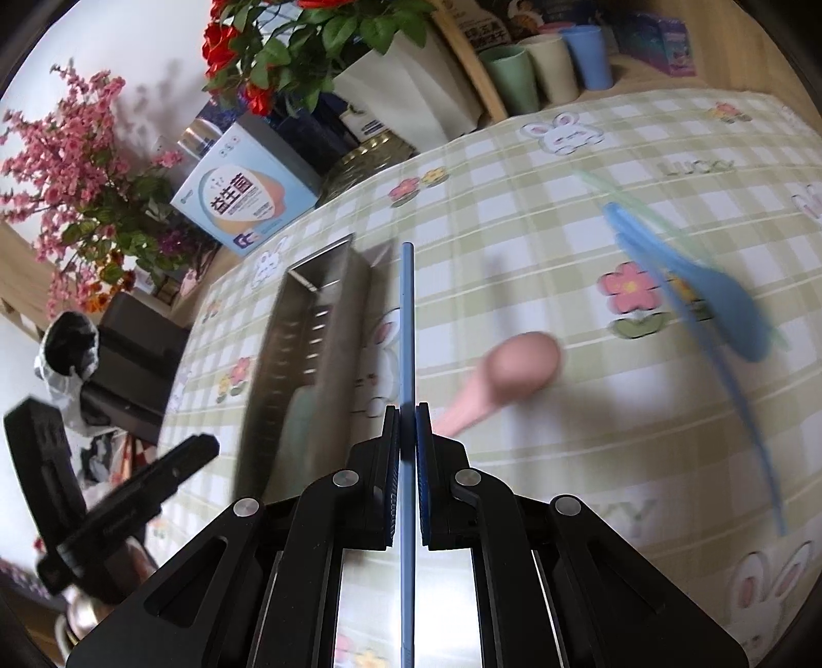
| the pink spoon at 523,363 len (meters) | 0.085 |
